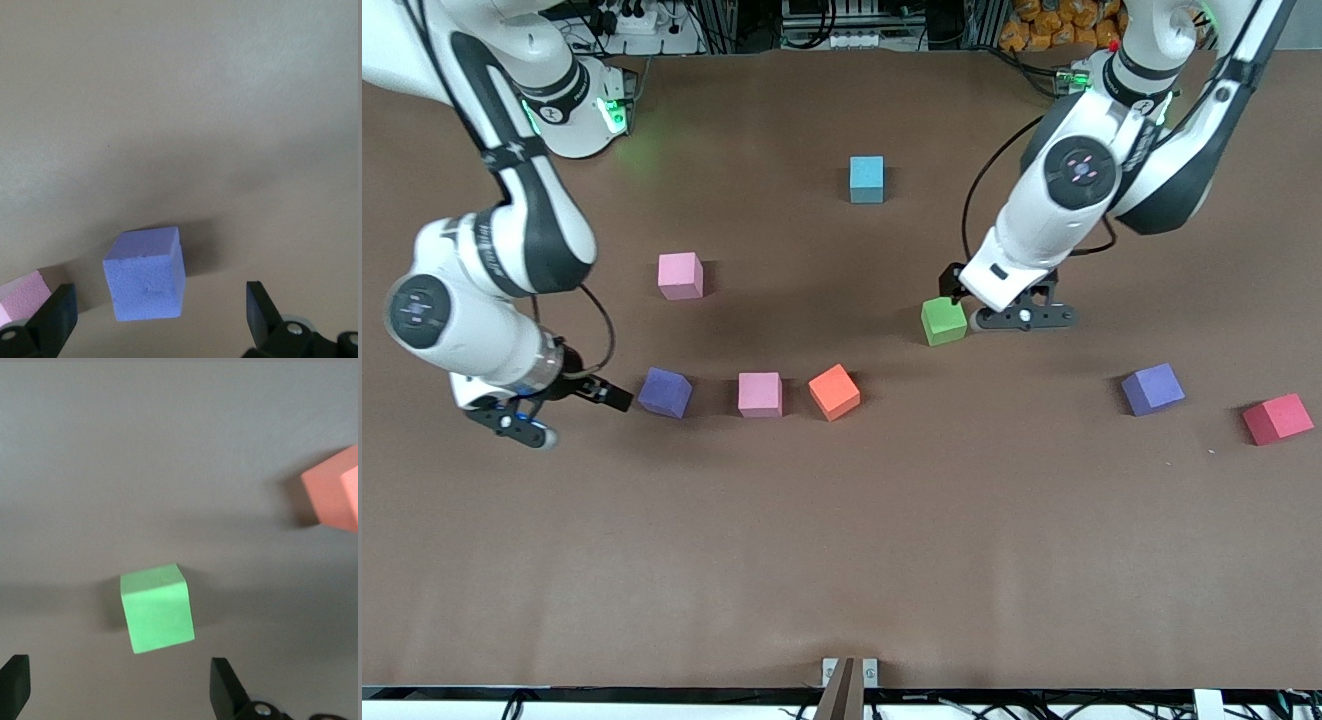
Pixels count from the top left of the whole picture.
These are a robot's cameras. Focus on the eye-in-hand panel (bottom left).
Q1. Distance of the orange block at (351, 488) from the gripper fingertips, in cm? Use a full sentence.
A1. From the fingertips, the distance to the orange block at (351, 488) comes to 23.6 cm.

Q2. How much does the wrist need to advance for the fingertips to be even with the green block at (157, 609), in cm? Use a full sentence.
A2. Depth-wise, along the approach, the green block at (157, 609) lies in front of the fingers by 11.7 cm.

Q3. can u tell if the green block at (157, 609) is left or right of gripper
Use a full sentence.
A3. With respect to the fingers, the green block at (157, 609) is located on the right.

